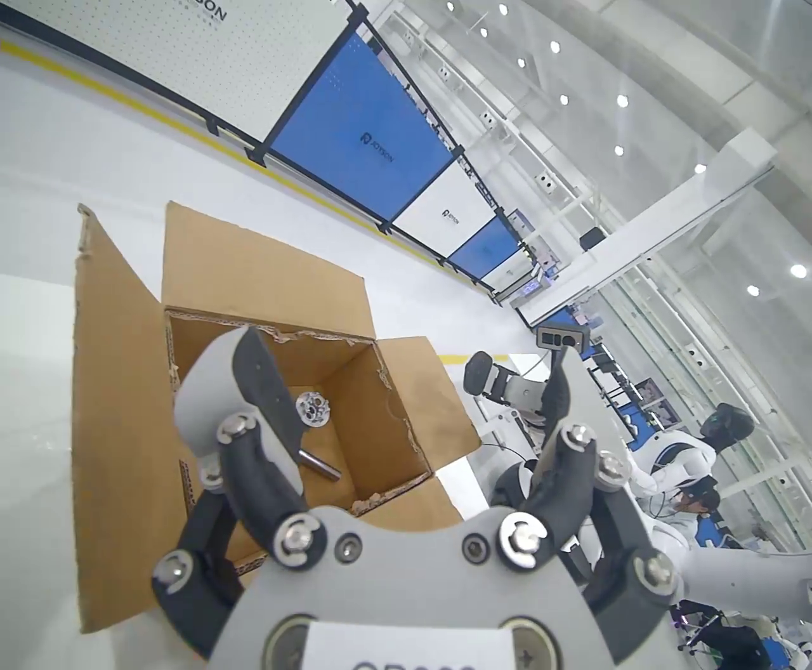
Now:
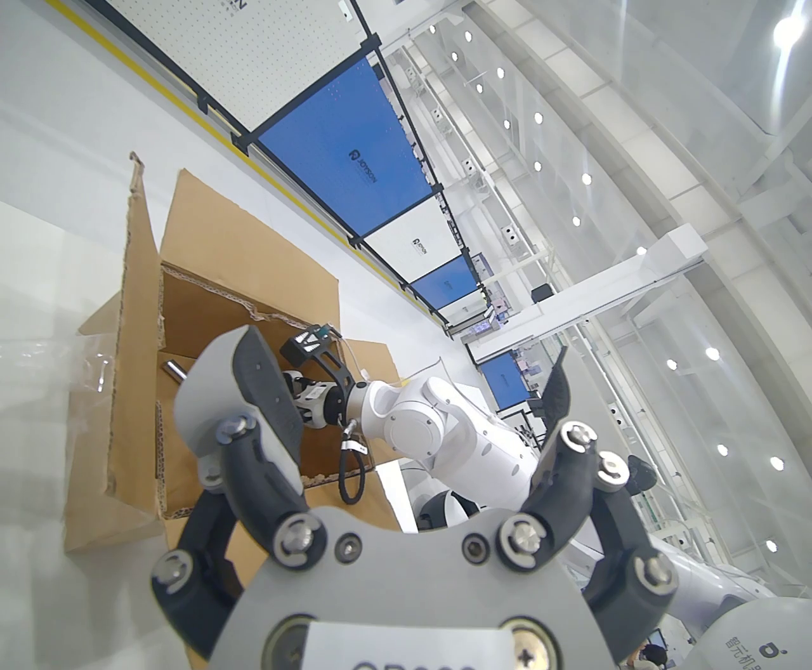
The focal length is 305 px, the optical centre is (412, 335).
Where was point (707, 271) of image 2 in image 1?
[780, 178]
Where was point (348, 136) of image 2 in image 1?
[356, 120]
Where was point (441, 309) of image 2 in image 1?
[485, 278]
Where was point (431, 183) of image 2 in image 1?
[451, 147]
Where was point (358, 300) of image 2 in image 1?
[398, 286]
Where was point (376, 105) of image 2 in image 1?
[377, 79]
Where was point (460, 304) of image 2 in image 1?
[504, 268]
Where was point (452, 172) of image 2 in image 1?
[471, 130]
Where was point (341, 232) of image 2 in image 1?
[369, 221]
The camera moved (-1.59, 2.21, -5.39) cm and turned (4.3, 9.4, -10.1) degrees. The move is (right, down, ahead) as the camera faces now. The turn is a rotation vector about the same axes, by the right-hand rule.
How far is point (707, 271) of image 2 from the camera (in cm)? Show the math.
Match in image 1: (780, 178)
Lens distortion: too large to triangulate
Estimated depth ≈ 604.2 cm
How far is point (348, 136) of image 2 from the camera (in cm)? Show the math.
Match in image 1: (356, 120)
Lens distortion: small
With the camera's turn undone = (356, 120) rotated by (-4.3, -9.4, 10.1) degrees = (343, 136)
Shift in x = 343 − 348 = -5 px, too small to triangulate
Estimated depth ≈ 229.7 cm
